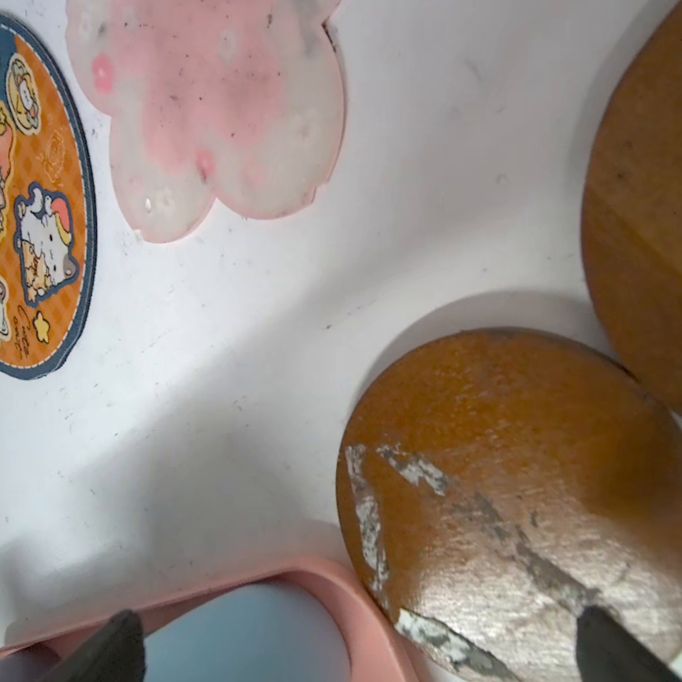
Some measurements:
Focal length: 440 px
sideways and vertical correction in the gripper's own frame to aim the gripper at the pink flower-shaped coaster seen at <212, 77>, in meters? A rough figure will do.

Move the gripper 0.06 m left and 0.11 m up.

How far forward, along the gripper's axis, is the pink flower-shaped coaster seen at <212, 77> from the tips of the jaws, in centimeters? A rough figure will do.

I'd say 13 cm.

